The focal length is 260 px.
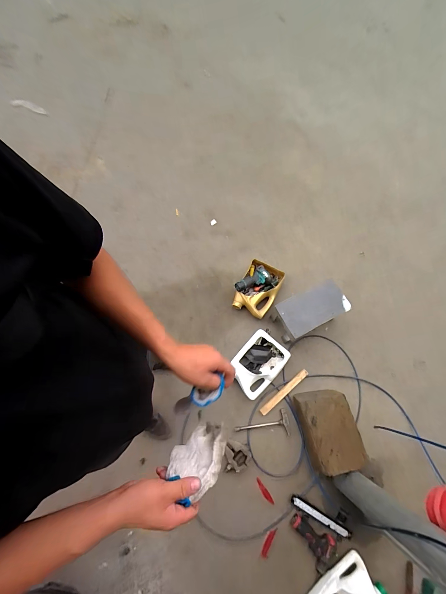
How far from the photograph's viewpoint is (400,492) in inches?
44.59

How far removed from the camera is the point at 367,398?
1.30 metres

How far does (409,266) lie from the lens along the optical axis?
4.805 ft

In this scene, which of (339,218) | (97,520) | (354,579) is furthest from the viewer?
(339,218)

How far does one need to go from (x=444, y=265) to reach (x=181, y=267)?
153.7 centimetres

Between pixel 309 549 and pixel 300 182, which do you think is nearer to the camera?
pixel 309 549

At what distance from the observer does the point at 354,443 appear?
3.570ft

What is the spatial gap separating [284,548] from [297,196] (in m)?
1.82

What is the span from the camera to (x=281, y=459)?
3.994 feet

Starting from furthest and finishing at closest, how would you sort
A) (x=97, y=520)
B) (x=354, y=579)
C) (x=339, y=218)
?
1. (x=339, y=218)
2. (x=354, y=579)
3. (x=97, y=520)

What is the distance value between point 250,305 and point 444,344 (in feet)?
3.40

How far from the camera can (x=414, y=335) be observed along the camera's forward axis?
54.29 inches

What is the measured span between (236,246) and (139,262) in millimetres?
571

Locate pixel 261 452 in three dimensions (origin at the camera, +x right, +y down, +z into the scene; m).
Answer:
(0.183, 0.747, 1.226)

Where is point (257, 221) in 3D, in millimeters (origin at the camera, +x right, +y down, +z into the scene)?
(221, -491, 1658)

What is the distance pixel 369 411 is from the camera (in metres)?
1.28

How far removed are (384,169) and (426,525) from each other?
1.89 m

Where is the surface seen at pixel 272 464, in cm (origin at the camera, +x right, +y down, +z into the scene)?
(23.4, 79.5, 121.1)

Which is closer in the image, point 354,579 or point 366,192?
point 354,579

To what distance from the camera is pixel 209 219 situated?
1.60 meters

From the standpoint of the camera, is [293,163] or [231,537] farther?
[293,163]

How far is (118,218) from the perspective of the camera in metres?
1.51

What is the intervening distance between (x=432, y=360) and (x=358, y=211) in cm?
115.4
